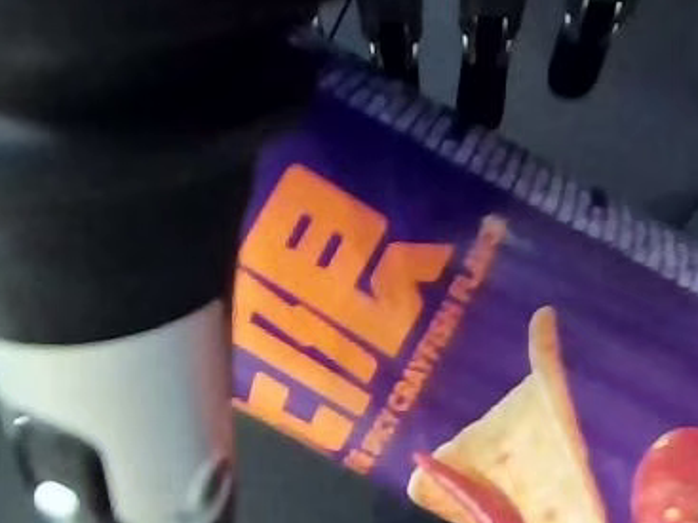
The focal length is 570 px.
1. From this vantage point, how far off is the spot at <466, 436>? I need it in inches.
About 3.6 in
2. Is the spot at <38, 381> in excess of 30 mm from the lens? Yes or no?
Yes
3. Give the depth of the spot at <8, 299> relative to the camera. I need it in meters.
About 0.059 m
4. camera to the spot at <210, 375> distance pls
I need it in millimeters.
About 73 mm
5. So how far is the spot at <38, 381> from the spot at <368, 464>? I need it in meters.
About 0.052 m
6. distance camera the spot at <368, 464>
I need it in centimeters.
About 9.7 cm
